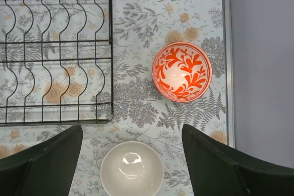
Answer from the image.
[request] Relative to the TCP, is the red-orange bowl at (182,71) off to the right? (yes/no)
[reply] yes
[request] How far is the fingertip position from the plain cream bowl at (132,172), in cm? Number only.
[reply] 29.2
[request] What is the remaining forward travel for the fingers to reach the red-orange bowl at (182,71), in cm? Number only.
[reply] 23.7
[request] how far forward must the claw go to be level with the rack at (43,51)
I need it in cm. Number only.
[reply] 26.8
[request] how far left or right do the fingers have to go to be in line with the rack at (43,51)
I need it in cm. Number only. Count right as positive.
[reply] -18.9
